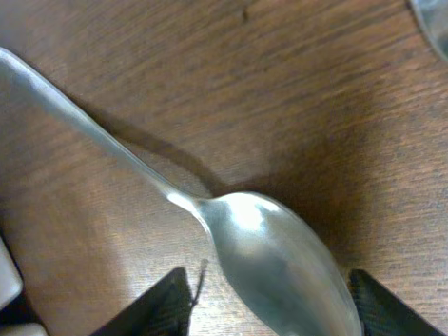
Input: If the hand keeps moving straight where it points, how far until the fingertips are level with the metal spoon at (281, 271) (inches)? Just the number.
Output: 0.3
